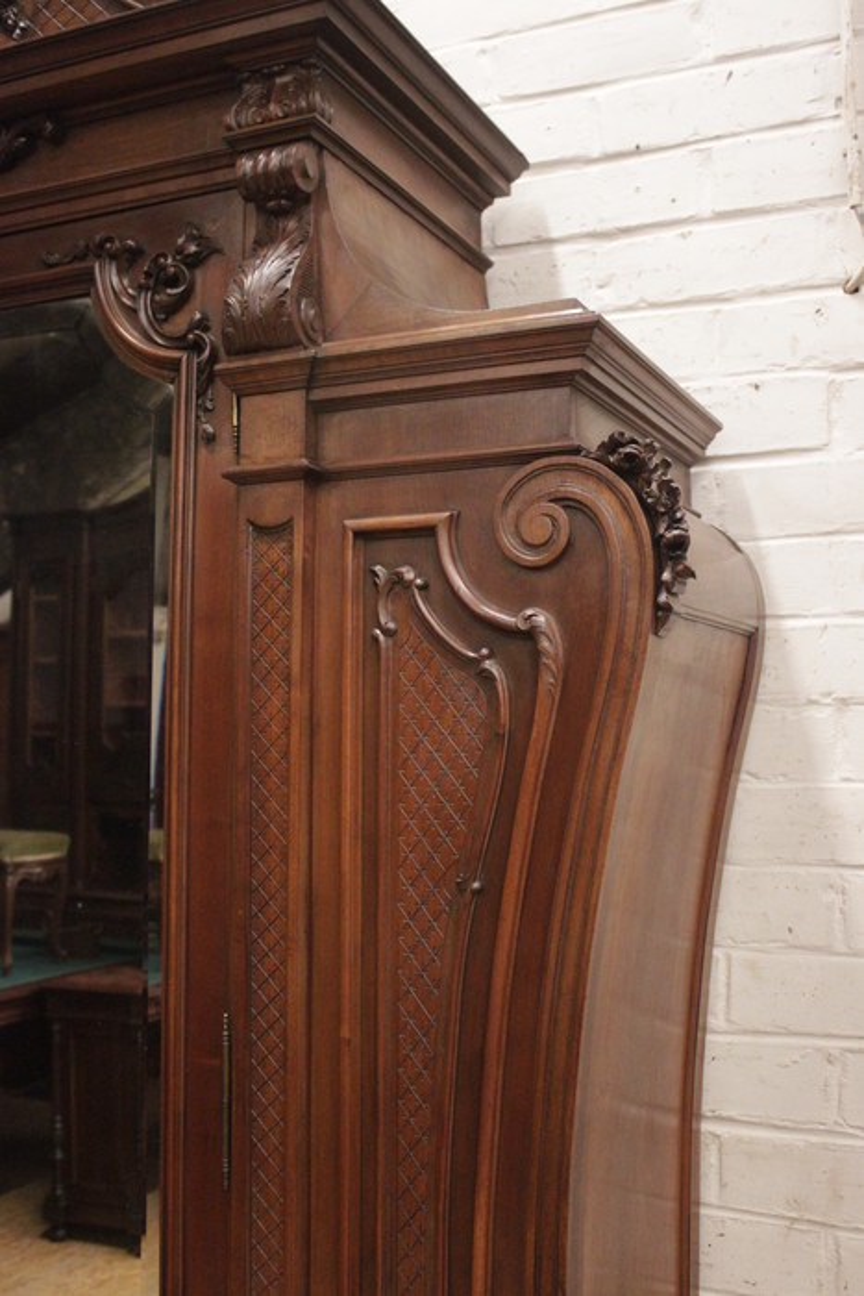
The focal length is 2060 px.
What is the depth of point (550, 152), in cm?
184.3
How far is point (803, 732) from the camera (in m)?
1.722
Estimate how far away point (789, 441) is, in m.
1.735
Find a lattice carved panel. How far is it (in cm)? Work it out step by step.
Position in the image: (267, 902)
Edge pixels: (267, 1291), (272, 530)
Span in pixels = √((272 - 267)² + (1291 - 530)²) = 761 px
Actual span ≈ 54.6 cm
Distance from the camera = focal length × actual span / span in pixels = 2060 × 54.6 / 761 = 147.8 cm
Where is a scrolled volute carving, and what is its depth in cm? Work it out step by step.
Position in the image: (154, 300)
Edge pixels: (104, 234), (213, 437)
Span in pixels = √((213 - 104)² + (437 - 234)²) = 230 px
Actual span ≈ 17.3 cm
Distance from the camera = focal length × actual span / span in pixels = 2060 × 17.3 / 230 = 154.9 cm
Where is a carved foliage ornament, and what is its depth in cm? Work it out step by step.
Position in the image: (282, 217)
Edge pixels: (271, 347), (285, 69)
Span in pixels = √((285 - 271)² + (347 - 69)²) = 278 px
Actual span ≈ 20.1 cm
Distance from the camera = focal length × actual span / span in pixels = 2060 × 20.1 / 278 = 148.9 cm
